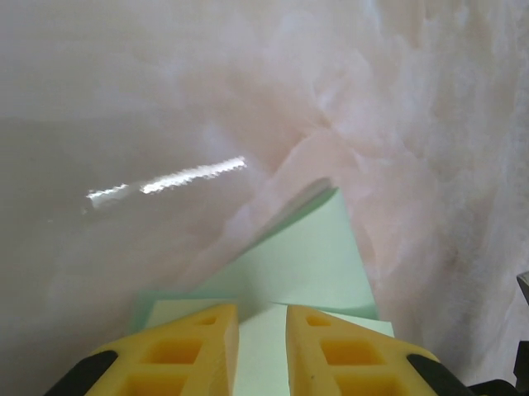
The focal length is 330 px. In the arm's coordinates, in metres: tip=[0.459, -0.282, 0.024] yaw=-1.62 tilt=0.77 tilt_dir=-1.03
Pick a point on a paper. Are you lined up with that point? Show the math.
Paper: pixel (306, 264)
Spot straight below the gripper: (250, 313)
Offset right in the picture: about 0.023 m
Offset up in the picture: about 0.011 m
Picture right, in the arm's axes = (cos(yaw), sin(yaw)) = (cos(-1.62), sin(-1.62)) = (-0.049, -0.999)
Picture up, in the arm's axes = (-sin(yaw), cos(yaw)) = (0.999, -0.049)
Move = offset right * picture right + offset up * picture up = 0.023 * (-0.049, -0.999) + 0.011 * (0.999, -0.049) = (0.010, -0.024) m
New position = tip + move = (0.459, -0.282) + (0.010, -0.024) = (0.469, -0.306) m
Length of the move = sqrt(0.010^2 + (-0.024)^2) = 0.026 m
Lined up (within 0.02 m)? 0.026 >= 0.02, so no
